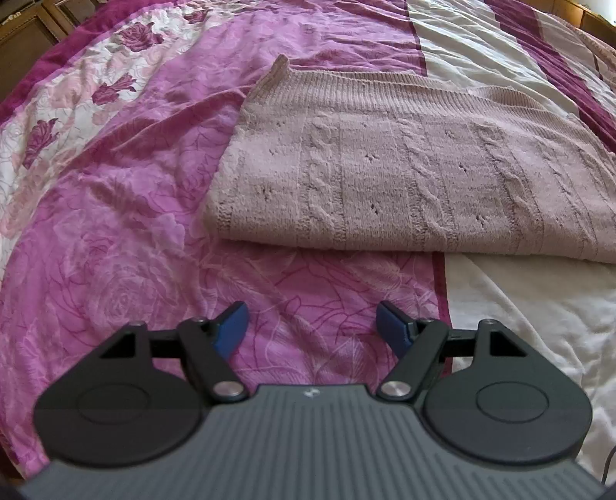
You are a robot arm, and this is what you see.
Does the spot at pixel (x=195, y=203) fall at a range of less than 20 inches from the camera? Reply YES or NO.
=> YES.
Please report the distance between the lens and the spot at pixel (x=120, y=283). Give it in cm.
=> About 17.4 centimetres.
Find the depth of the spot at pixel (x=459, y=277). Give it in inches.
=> About 6.5 inches.
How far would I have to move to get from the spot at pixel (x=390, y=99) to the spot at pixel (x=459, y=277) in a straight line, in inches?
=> About 7.9 inches.
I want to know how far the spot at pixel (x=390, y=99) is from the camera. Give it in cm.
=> About 26.9 centimetres.
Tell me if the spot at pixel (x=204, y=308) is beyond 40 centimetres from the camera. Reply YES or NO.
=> NO.
